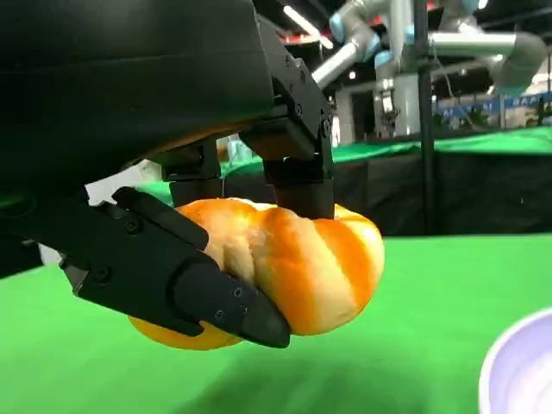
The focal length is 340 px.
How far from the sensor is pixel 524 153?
591 millimetres

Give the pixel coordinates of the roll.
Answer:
(302, 260)

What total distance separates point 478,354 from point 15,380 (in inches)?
10.58

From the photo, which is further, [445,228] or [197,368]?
[445,228]

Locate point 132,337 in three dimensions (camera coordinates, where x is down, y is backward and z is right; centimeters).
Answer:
(9.4, -24.4, -10.7)

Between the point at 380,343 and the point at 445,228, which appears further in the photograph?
the point at 445,228

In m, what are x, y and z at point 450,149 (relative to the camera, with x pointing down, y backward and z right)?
(-0.115, -0.659, 0.331)

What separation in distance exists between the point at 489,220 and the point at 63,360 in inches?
27.17

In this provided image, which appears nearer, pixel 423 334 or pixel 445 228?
pixel 423 334

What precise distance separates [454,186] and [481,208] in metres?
0.063

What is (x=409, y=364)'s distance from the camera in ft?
0.548

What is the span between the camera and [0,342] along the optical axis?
27.2 cm

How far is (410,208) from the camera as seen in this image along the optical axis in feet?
2.334

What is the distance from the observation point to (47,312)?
32.8cm

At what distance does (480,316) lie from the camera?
199 mm

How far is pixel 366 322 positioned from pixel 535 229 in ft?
1.838

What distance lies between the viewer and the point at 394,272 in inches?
11.47

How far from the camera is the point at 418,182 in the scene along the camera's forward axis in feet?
2.291
